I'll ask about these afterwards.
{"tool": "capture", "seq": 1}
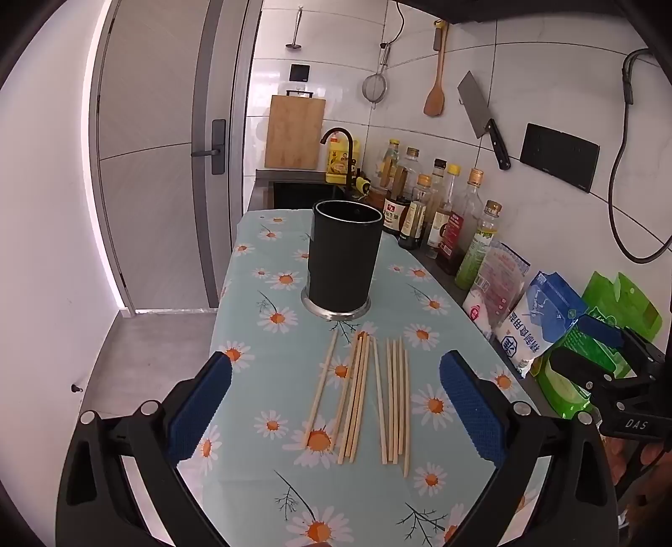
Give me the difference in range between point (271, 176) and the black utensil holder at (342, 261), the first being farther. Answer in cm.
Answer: 77.5 centimetres
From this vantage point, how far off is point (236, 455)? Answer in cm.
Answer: 20.9 centimetres
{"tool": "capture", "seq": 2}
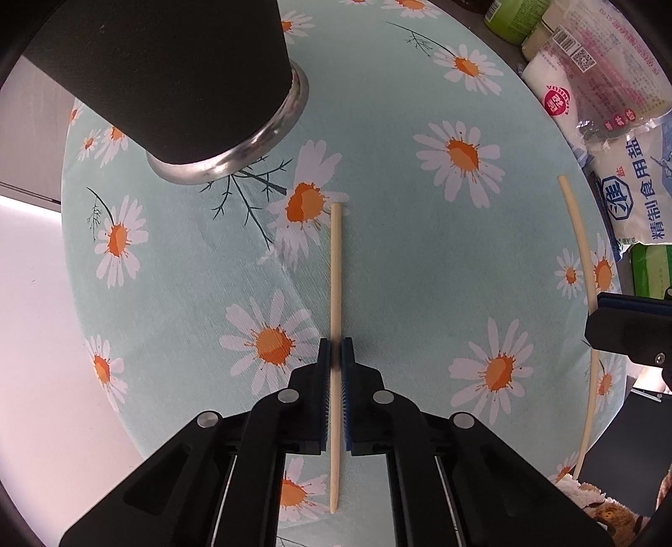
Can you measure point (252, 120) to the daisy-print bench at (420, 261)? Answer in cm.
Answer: 11.6 centimetres
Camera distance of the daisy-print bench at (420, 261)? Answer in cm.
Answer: 12.9 centimetres
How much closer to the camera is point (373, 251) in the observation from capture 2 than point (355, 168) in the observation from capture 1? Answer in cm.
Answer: 105.2 centimetres
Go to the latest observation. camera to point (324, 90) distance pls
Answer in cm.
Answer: 13.1 centimetres
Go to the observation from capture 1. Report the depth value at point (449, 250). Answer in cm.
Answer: 57.0 centimetres
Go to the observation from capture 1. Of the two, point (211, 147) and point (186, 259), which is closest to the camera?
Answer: Point (211, 147)
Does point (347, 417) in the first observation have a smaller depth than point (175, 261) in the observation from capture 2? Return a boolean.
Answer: False
